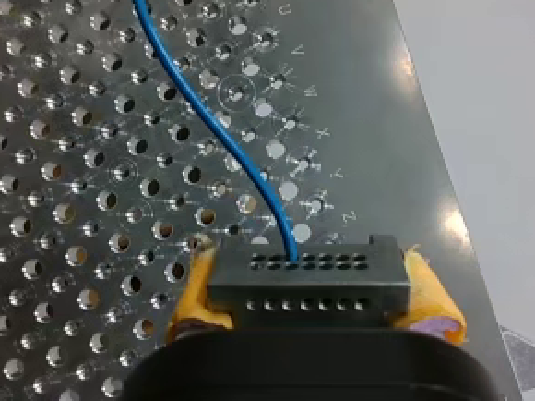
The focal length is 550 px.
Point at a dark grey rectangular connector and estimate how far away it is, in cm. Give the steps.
Location: (342, 289)
Endpoints: (209, 283), (408, 281)
Size in pixels = sqrt((408 - 209)^2 + (283 - 281)^2) = 199 px
True size: about 3.9 cm
Distance = focal length * true size / size in pixels = 550 * 3.9 / 199 = 10.8 cm
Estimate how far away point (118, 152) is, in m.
0.25
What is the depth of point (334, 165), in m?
0.25
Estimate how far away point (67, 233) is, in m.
0.25
